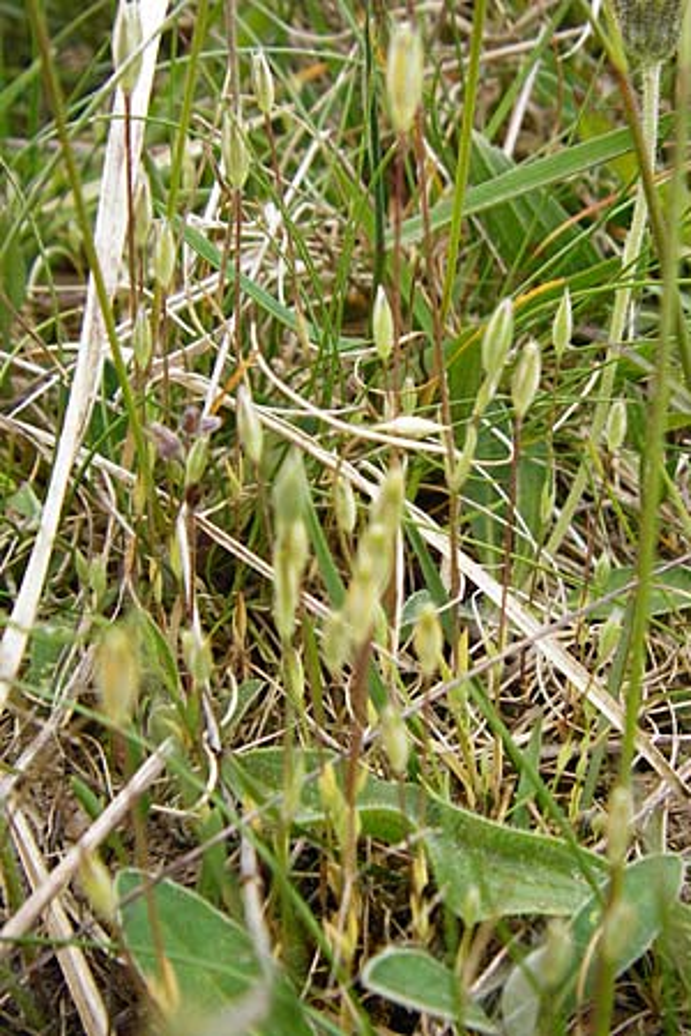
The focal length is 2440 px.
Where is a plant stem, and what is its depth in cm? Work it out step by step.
Position in the image: (620, 300)
Edges: (551, 553), (657, 65)
Apparent span = √((657 − 551)² + (553 − 65)²) = 499 px
Physical span ≈ 4.4 cm
Distance from the camera = focal length × physical span ÷ apparent span = 2440 × 4.4 ÷ 499 = 21.5 cm
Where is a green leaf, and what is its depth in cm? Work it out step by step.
Position in the image: (447, 841)
Edges: (231, 758), (586, 896)
Apparent span = √((586 − 231)² + (896 − 758)²) = 381 px
Physical span ≈ 2.8 cm
Distance from the camera = focal length × physical span ÷ apparent span = 2440 × 2.8 ÷ 381 = 17.9 cm
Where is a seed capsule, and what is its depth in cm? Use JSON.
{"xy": [404, 77], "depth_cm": 16.7}
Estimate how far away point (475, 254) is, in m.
0.256
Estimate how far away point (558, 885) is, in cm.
18.1
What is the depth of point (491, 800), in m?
0.195
